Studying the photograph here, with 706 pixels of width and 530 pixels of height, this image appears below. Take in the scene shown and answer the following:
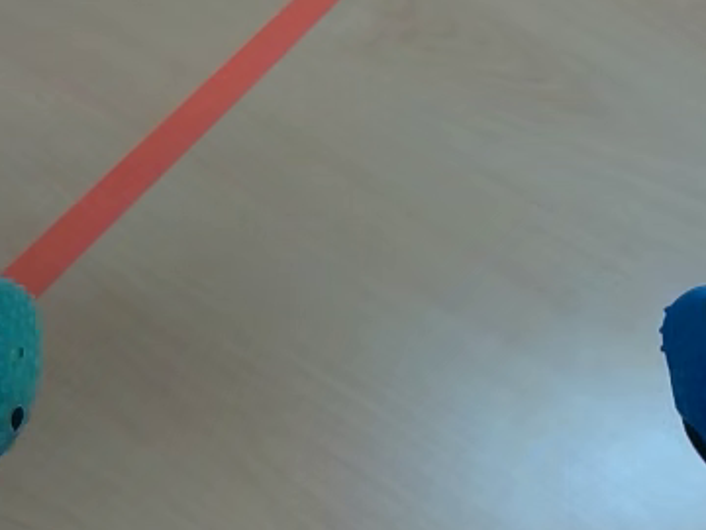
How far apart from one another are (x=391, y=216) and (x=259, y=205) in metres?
0.060

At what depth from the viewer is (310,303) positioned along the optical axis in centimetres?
33.3

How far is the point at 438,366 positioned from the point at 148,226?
14.3cm

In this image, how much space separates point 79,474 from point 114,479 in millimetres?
13

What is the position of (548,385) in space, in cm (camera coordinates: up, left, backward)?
(-5.1, -8.2, -31.5)

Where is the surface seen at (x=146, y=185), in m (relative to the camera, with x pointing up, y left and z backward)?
(0.036, 0.094, -0.362)

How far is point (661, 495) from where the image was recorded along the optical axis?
0.956 feet

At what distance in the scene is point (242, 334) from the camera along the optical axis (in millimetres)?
324

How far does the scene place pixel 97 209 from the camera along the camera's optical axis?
35.4cm

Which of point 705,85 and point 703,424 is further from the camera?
point 705,85

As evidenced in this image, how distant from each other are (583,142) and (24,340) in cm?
32.7

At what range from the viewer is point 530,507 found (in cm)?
28.9

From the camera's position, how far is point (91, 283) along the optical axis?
0.335 m

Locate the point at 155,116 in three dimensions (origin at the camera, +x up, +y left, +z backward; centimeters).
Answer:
(7.1, 9.4, -38.3)

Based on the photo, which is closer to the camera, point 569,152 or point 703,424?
point 703,424

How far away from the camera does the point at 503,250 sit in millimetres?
349

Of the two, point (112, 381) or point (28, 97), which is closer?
point (112, 381)

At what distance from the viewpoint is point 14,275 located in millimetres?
335

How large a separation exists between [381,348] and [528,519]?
91mm

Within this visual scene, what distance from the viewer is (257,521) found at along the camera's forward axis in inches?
11.21

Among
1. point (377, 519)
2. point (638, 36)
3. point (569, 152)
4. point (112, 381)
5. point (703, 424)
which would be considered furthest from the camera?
point (638, 36)

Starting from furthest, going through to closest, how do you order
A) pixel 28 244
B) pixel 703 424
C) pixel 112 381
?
pixel 28 244 → pixel 112 381 → pixel 703 424

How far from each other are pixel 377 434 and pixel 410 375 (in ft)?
0.095
